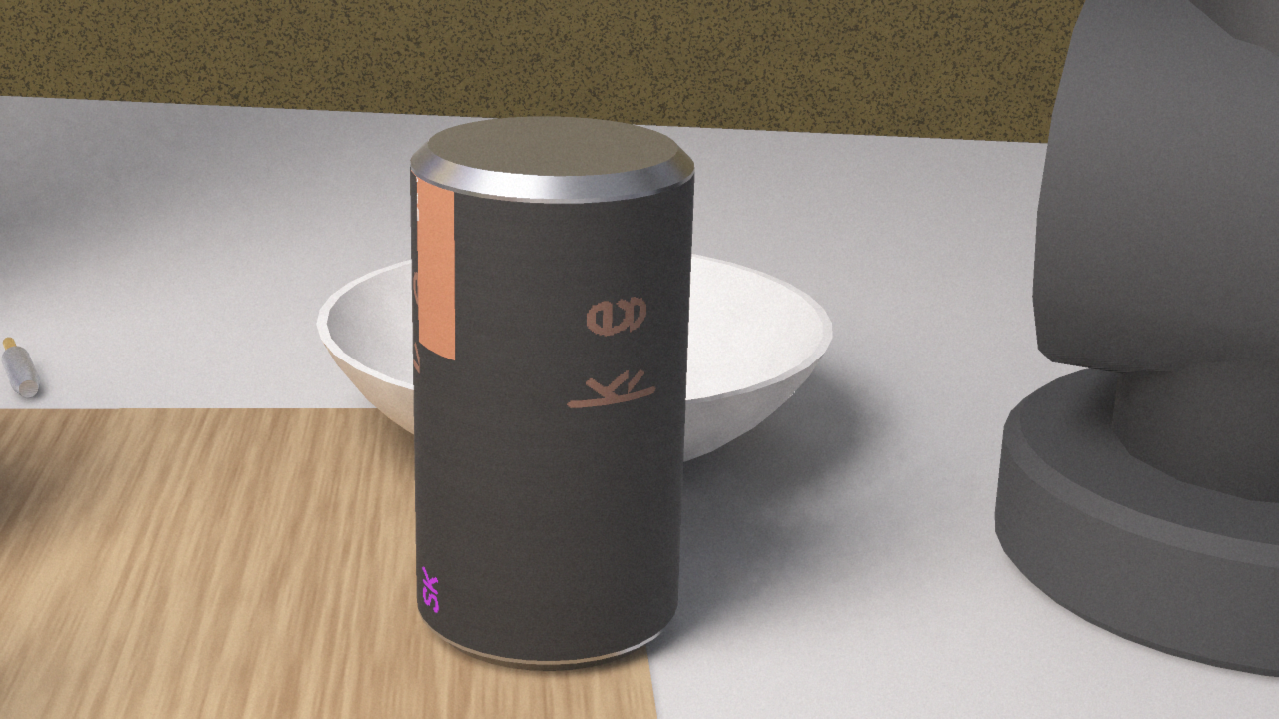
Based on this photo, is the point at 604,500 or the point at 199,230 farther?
the point at 199,230

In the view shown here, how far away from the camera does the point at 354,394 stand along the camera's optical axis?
609 mm

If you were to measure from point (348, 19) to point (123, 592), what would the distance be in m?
2.696

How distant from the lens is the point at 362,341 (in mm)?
580

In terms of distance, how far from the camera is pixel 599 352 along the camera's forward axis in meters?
0.411

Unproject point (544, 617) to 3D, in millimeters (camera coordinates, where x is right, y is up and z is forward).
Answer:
(-22, -61, 432)

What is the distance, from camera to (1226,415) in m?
0.461

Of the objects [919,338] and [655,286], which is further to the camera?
[919,338]

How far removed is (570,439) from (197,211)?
1.439ft

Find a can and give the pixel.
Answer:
[550,385]

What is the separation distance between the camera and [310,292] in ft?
2.323

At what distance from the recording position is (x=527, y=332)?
40.8 centimetres

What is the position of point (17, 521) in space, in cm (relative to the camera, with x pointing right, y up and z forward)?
(-17.2, -4.5, 51.0)

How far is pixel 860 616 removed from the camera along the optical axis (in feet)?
1.554

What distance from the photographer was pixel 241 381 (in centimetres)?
61.7

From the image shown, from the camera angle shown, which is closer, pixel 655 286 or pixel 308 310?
pixel 655 286

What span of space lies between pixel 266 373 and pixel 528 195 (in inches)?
9.95

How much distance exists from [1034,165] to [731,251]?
229 millimetres
